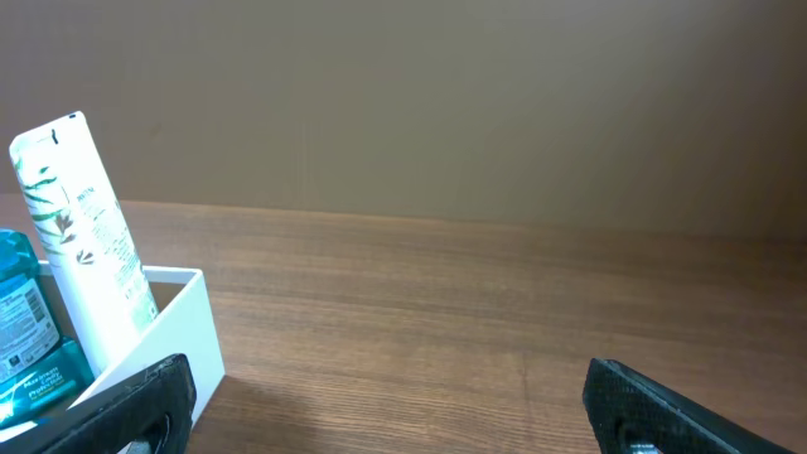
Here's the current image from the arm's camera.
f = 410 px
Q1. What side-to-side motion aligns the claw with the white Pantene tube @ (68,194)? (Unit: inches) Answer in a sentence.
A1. For the fingers to line up with the white Pantene tube, the hand should shift 7.1 inches left.

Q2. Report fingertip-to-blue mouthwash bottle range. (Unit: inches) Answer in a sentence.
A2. The Euclidean distance from the gripper fingertips to the blue mouthwash bottle is 12.6 inches.

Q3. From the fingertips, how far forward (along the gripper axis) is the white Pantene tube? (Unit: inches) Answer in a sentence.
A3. Moving straight along its axis, the tool tip reaches the level of the white Pantene tube after 5.2 inches.

